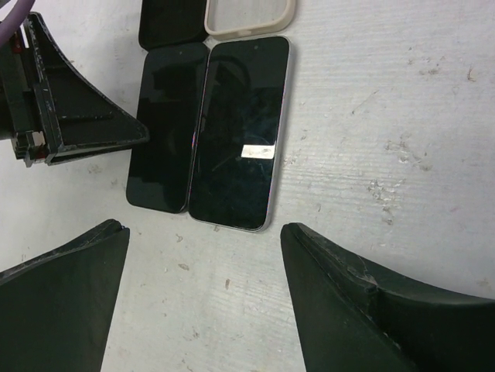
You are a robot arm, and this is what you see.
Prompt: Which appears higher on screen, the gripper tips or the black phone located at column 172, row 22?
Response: The black phone located at column 172, row 22

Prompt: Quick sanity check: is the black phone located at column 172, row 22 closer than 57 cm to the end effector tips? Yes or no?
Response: Yes

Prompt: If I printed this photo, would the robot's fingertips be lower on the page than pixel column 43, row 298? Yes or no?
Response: No

